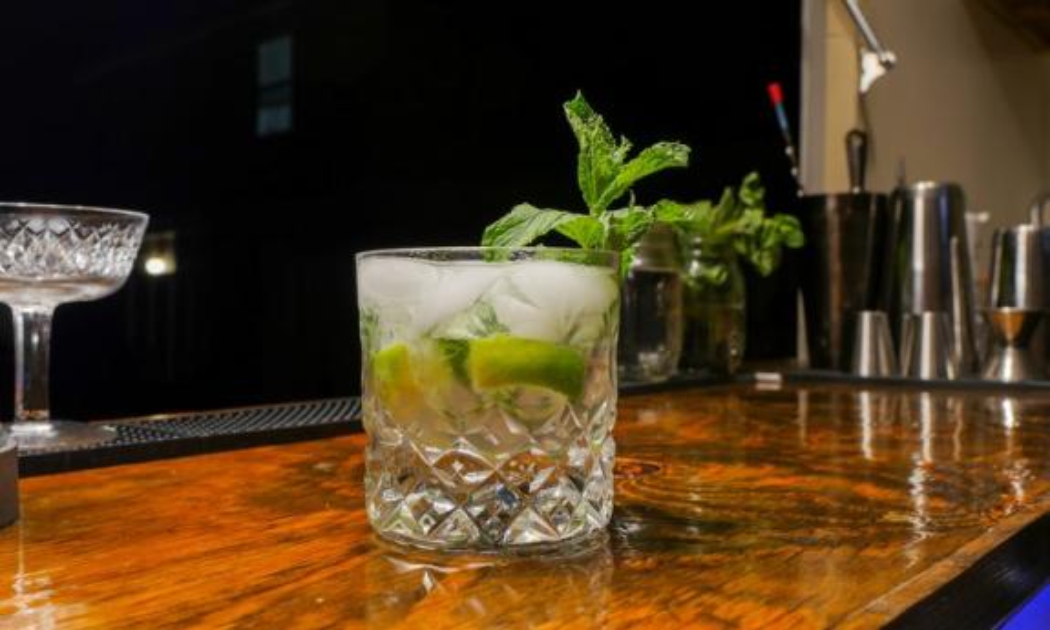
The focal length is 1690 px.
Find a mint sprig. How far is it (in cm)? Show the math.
Location: (596, 190)
Opposite edges: (486, 245), (678, 143)
Size in pixels = sqrt((678 - 486)^2 + (245 - 143)^2) = 217 px
Real size: about 8.0 cm
Depth = focal length * real size / size in pixels = 1690 * 8.0 / 217 = 62.3 cm
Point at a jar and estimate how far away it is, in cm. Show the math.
Location: (651, 309)
Opposite edges: (645, 380), (660, 223)
Size in pixels = sqrt((660 - 645)^2 + (380 - 223)^2) = 158 px
Real size: about 11.1 cm
Depth = focal length * real size / size in pixels = 1690 * 11.1 / 158 = 118.7 cm
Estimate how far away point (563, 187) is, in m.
1.286
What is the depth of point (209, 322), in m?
1.007
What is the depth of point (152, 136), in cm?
95.4
